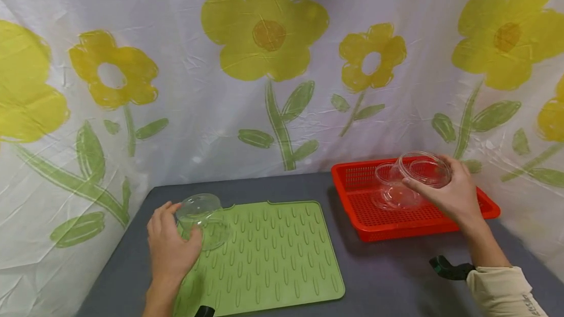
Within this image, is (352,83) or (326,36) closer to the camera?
(326,36)

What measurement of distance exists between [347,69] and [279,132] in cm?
27.4

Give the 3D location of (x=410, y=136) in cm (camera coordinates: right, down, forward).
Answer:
(43.1, -8.2, 79.3)

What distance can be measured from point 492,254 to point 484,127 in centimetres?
45.7

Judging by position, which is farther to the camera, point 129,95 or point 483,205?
point 129,95

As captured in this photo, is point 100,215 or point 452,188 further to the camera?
point 100,215

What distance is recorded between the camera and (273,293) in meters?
0.502

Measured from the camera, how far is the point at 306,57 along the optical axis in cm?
61.0

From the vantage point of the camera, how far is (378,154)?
0.831m

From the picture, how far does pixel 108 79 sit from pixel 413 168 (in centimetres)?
79.0

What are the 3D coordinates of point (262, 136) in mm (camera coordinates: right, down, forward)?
(-57, -74, 750)

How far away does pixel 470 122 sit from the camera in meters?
0.669

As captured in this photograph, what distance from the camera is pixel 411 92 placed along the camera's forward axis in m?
0.704

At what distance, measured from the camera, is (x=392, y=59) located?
2.054 ft

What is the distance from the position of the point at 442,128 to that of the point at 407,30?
37.5cm

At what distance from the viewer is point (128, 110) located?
64.4 centimetres

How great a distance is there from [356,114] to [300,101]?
0.575 feet

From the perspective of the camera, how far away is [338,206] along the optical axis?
70.3 cm

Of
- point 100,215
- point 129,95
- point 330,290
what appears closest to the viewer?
point 330,290

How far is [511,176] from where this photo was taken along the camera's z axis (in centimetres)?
55.4

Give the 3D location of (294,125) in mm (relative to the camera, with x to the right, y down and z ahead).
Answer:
(38, -111, 742)

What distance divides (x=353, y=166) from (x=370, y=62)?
12.36 inches

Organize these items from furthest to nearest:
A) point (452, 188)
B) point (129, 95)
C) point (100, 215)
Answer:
point (129, 95) → point (100, 215) → point (452, 188)
